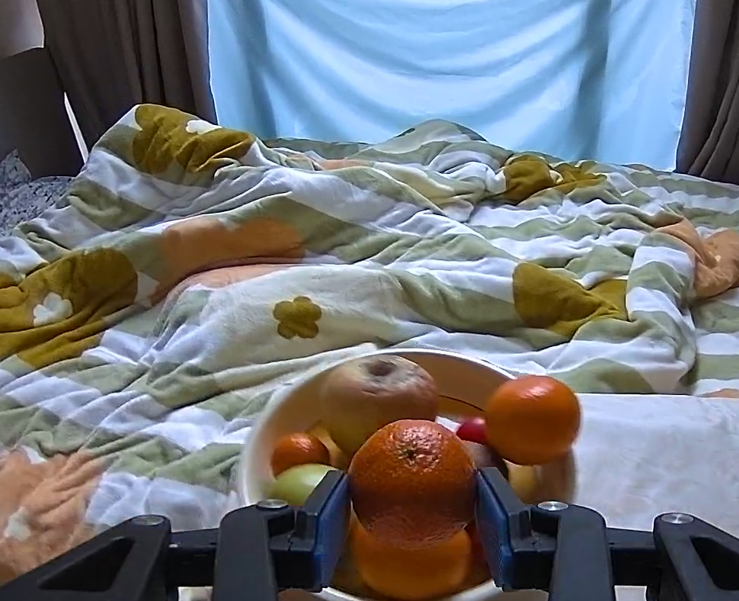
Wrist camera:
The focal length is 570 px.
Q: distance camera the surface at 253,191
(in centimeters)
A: That's 91.0 cm.
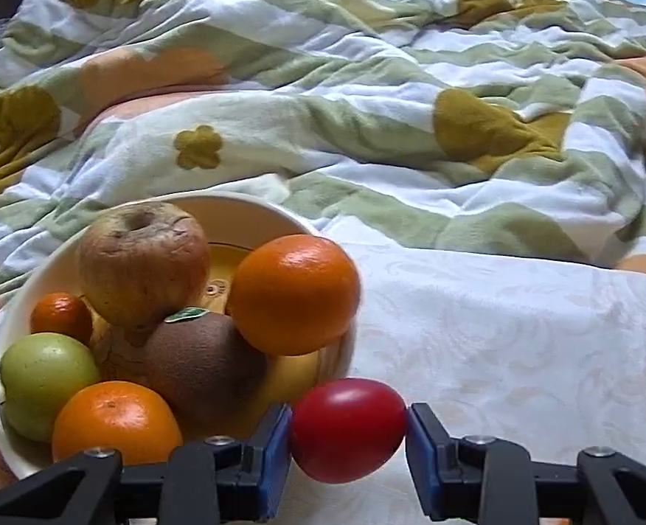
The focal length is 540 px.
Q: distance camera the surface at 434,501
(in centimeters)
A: That's 9.4 cm.
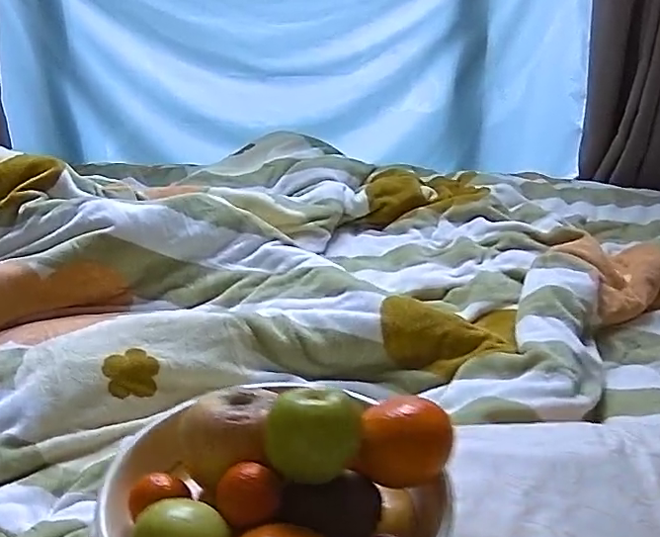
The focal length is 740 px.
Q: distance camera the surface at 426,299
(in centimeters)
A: That's 101.7 cm.
